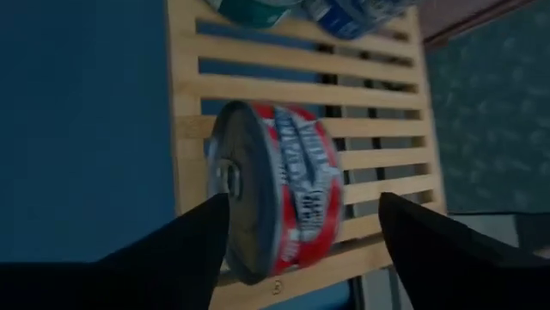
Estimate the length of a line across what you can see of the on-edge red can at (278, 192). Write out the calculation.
True size ≈ 6.7 cm
Edges: (260, 103), (293, 266)
Apparent size = sqrt((293 - 260)^2 + (266 - 103)^2) = 166 px
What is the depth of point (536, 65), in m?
1.211
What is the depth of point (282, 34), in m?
0.211
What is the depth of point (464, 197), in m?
1.584
